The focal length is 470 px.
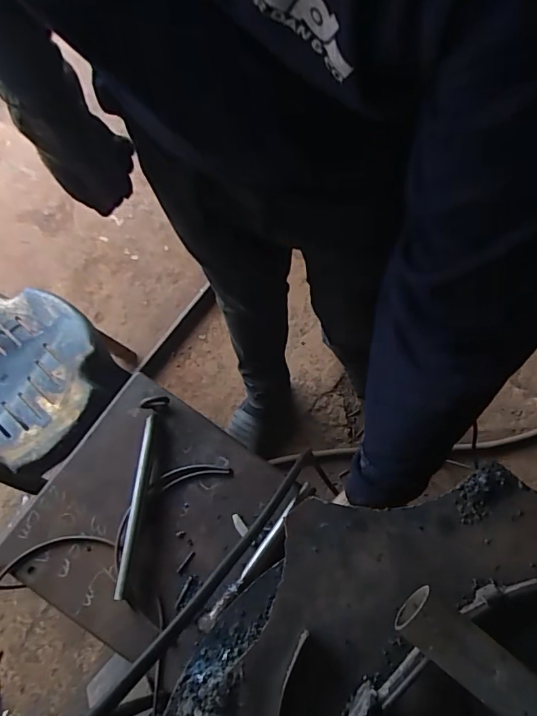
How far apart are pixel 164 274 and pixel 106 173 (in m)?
0.775

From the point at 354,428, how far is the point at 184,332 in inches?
20.51

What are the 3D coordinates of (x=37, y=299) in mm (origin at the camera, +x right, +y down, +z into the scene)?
(-390, -80, 899)

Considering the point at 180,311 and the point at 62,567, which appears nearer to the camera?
the point at 62,567

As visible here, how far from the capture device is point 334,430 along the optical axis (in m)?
1.168

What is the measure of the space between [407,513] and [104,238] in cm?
142.3

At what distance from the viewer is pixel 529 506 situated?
0.914 ft

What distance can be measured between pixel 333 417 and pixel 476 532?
2.968 ft

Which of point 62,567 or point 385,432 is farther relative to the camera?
point 62,567

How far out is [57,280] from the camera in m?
1.508

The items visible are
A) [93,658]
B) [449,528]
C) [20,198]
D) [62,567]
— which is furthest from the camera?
[20,198]

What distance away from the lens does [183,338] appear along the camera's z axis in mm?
1313

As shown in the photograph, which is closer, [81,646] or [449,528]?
[449,528]

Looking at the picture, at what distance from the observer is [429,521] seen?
0.944 ft

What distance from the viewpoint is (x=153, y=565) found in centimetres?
60.2

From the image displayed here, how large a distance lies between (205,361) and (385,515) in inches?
40.10

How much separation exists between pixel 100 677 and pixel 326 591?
0.926 m

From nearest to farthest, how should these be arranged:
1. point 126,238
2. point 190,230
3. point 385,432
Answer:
point 385,432, point 190,230, point 126,238

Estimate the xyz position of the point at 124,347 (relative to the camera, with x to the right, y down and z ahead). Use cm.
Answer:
(-37.1, -0.4, 132.3)

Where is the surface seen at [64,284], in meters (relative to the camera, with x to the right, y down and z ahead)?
(-0.570, -0.174, 1.490)

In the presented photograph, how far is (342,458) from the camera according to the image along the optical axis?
3.715 ft

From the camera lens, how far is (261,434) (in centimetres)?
109.2

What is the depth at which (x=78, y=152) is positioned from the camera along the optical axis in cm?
60.7
